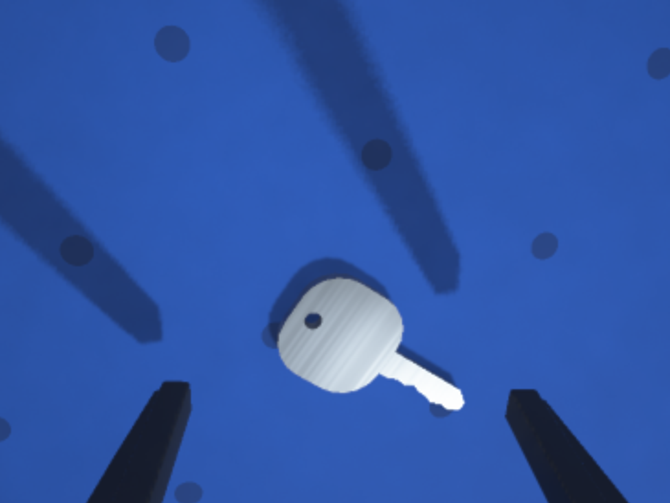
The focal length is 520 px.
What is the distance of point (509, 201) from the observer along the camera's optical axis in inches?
4.57

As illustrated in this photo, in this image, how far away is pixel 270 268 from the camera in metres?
0.112

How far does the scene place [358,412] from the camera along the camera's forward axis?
0.127 metres

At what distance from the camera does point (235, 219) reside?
4.20 inches

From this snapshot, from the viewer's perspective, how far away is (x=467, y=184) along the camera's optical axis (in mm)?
113

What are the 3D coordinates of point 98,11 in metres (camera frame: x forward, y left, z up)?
(0.090, 0.044, 0.044)

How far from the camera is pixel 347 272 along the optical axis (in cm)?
11.5

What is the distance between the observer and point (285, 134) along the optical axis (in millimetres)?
103

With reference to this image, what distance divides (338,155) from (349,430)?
0.067m

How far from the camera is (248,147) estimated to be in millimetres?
102

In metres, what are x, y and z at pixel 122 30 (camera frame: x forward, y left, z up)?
(0.092, 0.040, 0.041)
